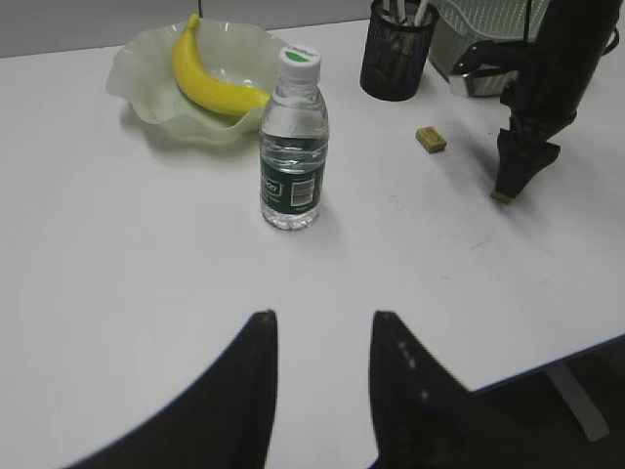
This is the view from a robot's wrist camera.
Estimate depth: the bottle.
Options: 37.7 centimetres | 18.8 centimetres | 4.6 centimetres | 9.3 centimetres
37.7 centimetres
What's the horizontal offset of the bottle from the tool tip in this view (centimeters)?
1.9 centimetres left
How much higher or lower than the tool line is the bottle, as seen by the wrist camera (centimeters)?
0.3 centimetres up
